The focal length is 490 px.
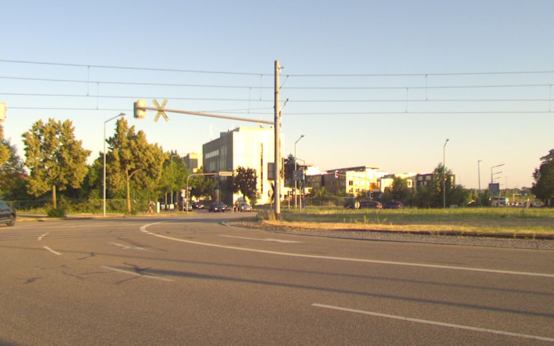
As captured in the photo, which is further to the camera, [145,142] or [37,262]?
[145,142]

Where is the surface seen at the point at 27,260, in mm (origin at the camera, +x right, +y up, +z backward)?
(-6377, -2171, -12276)

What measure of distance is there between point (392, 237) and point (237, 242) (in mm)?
5227

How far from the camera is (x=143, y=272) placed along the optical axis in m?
9.88

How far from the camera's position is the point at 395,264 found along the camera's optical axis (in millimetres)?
10466

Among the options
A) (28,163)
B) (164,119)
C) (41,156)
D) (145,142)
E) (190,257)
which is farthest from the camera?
(145,142)

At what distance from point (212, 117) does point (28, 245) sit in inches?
484

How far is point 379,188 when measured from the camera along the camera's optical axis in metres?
78.3

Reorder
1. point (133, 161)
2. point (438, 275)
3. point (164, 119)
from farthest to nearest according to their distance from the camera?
point (133, 161) > point (164, 119) > point (438, 275)

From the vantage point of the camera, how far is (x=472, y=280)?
843 cm

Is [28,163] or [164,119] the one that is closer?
[164,119]

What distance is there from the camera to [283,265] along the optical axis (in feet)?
34.7

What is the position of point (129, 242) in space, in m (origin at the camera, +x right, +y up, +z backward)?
(-5.26, -2.39, -17.17)

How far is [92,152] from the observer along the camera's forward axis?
148ft

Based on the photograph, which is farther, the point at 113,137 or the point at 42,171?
the point at 113,137

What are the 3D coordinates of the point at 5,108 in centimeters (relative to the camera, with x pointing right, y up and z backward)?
(-1347, 314, -2404)

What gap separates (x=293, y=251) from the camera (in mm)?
13396

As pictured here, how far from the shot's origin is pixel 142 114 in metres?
25.7

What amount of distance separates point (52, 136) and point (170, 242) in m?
34.4

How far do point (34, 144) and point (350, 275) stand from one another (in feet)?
141

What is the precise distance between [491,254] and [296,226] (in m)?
12.6

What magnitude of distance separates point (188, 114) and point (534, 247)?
59.1 ft

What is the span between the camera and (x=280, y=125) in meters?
27.0
